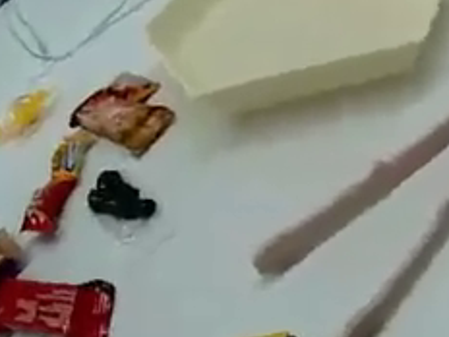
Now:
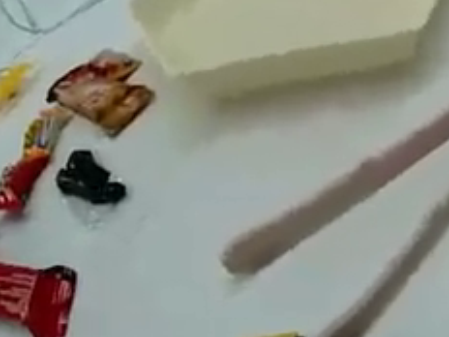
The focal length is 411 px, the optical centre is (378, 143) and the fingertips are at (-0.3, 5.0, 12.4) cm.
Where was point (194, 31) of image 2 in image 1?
[206, 51]
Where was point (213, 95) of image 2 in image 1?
[232, 112]
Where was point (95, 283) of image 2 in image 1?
[132, 295]
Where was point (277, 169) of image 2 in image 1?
[296, 178]
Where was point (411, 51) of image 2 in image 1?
[414, 61]
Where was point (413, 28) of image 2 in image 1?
[415, 39]
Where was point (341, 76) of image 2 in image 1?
[351, 87]
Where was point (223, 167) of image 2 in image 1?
[246, 179]
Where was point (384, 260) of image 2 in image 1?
[395, 262]
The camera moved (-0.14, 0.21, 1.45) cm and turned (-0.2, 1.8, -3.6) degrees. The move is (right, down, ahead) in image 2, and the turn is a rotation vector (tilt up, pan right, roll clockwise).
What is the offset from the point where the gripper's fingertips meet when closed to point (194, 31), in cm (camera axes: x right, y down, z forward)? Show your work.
Same point in image 1: (206, 51)
Lens distortion: too large to triangulate
Estimated depth ≈ 24.2 cm
Right of the camera ≈ -12.0 cm
Down from the camera ≈ -7.3 cm
Offset = (right, down, depth) − fingertips = (-12.0, -7.3, 24.2) − (-0.3, 5.0, 12.4) = (-11.7, -12.3, 11.8) cm
Between the fingers? no
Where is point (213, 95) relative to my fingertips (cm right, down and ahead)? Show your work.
Same point in image 1: (232, 112)
Lens distortion: too large to triangulate
Estimated depth ≈ 19.0 cm
Right of the camera ≈ -8.1 cm
Down from the camera ≈ -2.4 cm
Offset = (right, down, depth) − fingertips = (-8.1, -2.4, 19.0) − (-0.3, 5.0, 12.4) = (-7.8, -7.4, 6.6) cm
Between the fingers? no
